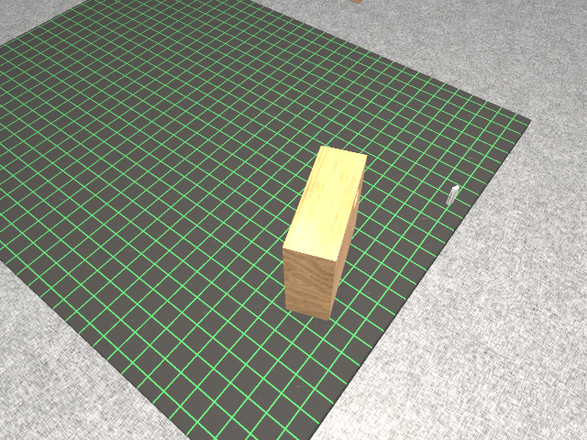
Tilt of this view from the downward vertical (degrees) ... 36
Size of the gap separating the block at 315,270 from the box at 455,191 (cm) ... 20.0
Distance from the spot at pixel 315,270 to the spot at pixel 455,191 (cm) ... 39.6
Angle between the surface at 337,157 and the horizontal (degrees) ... 0
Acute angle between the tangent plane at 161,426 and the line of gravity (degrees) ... 90
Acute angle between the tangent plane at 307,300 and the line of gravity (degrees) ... 0
